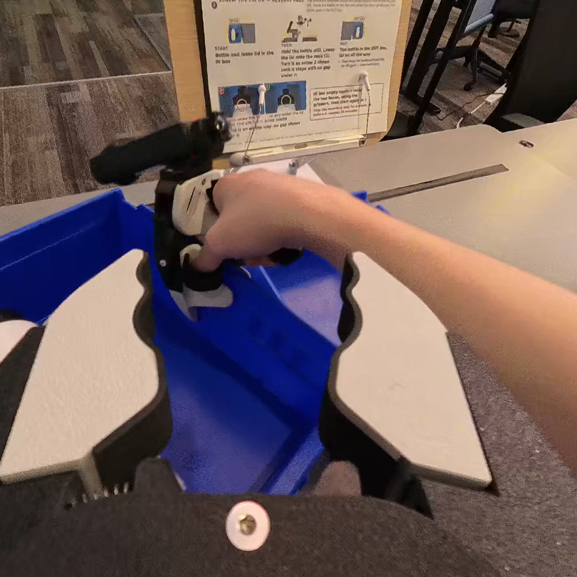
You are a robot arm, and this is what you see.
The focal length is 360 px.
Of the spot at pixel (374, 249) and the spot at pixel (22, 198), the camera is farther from the spot at pixel (22, 198).
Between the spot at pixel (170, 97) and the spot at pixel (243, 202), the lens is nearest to the spot at pixel (243, 202).
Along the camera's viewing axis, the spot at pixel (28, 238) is 0.287 m out.
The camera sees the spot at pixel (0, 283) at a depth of 0.288 m.
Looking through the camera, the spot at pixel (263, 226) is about 0.232 m away.
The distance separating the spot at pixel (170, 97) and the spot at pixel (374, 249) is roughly 2.572 m.
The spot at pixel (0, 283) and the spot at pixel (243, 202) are 0.232 m apart.
